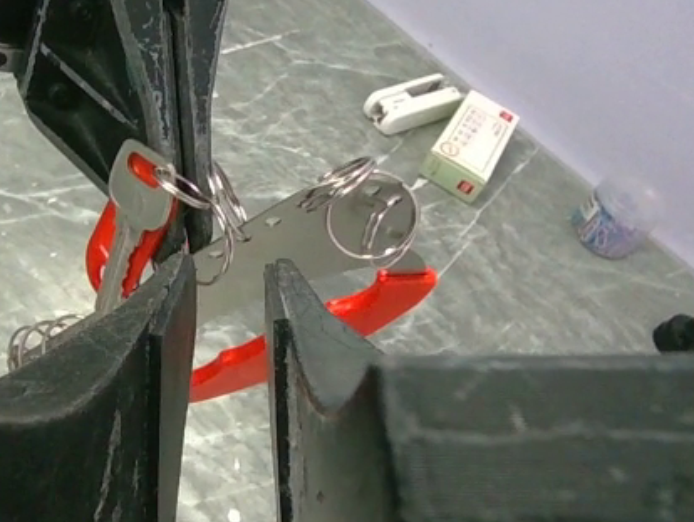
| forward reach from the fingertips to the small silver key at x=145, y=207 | 2.9 centimetres. |
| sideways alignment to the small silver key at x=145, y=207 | 2.7 centimetres to the left. |
